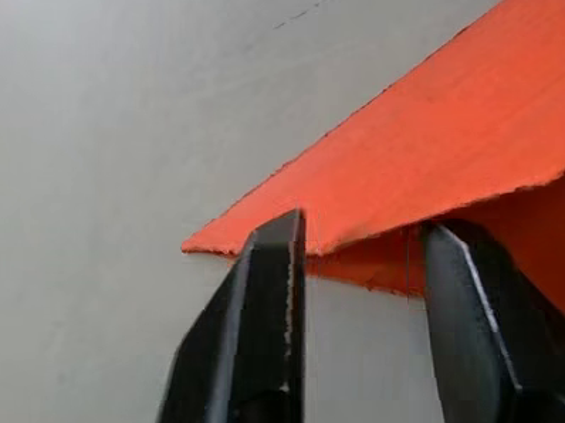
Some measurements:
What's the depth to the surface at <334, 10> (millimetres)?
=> 146 millimetres.
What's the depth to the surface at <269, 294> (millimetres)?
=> 71 millimetres.
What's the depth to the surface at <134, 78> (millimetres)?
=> 177 millimetres.
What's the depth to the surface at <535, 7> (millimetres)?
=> 115 millimetres.
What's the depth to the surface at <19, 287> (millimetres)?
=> 169 millimetres.
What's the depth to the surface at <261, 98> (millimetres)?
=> 148 millimetres.
